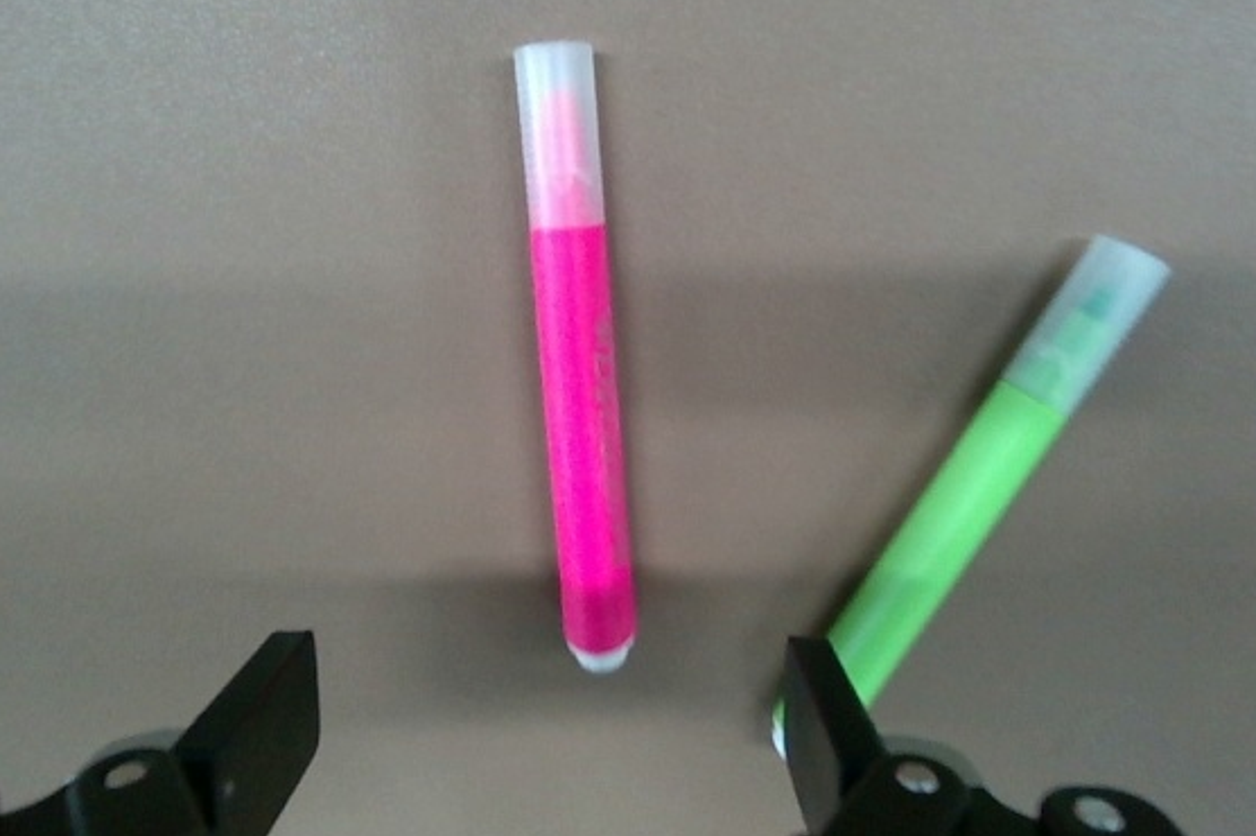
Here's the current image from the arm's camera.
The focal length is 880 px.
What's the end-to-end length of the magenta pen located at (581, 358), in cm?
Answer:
13.1 centimetres
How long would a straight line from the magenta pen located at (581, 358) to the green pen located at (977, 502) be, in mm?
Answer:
87 millimetres
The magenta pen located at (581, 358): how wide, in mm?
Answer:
16 millimetres
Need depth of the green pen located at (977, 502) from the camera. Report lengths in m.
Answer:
0.181 metres
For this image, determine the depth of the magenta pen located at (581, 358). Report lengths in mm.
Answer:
176 millimetres
